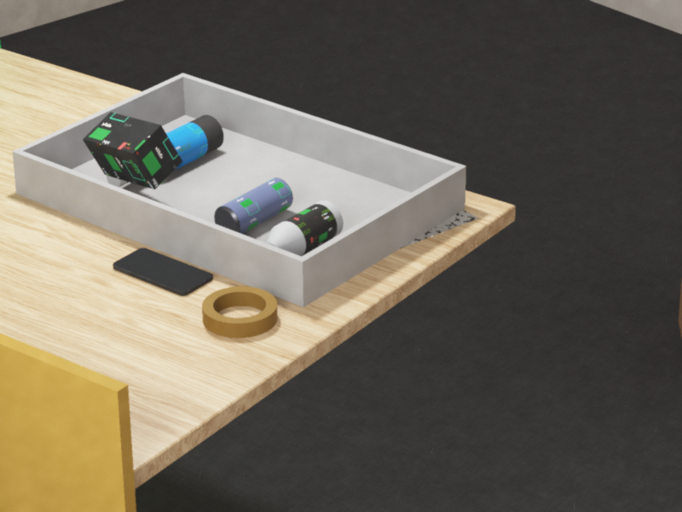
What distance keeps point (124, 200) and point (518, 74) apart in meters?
3.104

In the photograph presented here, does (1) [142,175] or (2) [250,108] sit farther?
(2) [250,108]

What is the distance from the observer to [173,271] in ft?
10.136

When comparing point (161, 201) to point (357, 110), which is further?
point (357, 110)

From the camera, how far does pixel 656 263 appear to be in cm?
509.0

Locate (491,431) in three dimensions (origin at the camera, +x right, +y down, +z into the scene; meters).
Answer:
(0.321, 0.374, 4.432)

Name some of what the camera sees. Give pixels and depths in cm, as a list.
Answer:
- bottle (308,229): 311.3 cm
- box (132,150): 317.1 cm

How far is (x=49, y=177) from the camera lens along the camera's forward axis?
3270 mm

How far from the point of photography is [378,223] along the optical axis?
3.100m

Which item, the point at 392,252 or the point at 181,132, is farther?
the point at 181,132

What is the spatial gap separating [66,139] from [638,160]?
2.555 metres

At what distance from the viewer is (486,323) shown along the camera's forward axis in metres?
4.835

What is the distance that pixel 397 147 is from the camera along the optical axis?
10.861 ft

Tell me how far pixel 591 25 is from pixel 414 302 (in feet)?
6.060

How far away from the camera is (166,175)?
10.567 feet

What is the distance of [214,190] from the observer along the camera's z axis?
334.0cm

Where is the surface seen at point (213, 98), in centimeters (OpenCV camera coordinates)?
(-21.7, -26.8, 353.9)

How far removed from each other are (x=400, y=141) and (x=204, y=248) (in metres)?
2.666
